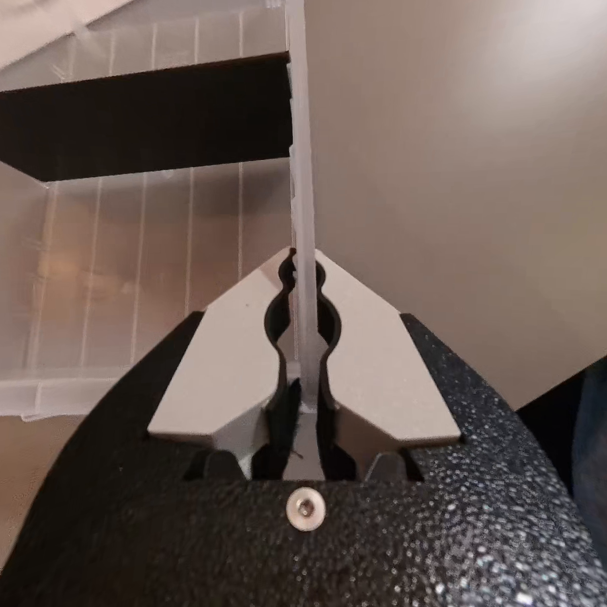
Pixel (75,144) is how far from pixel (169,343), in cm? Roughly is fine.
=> about 18 cm
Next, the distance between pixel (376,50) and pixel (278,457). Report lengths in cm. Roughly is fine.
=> about 27 cm
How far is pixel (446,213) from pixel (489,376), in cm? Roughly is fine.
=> about 10 cm
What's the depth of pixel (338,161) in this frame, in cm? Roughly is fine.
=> about 21 cm
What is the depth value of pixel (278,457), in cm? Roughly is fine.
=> about 18 cm
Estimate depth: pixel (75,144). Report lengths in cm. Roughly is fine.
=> about 19 cm
